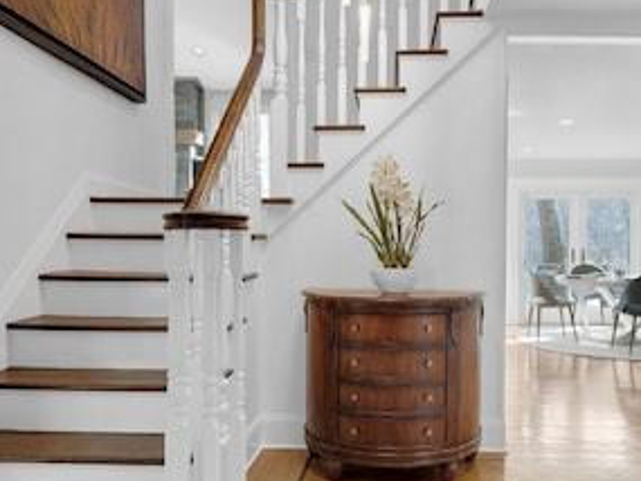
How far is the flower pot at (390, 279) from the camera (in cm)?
308.0
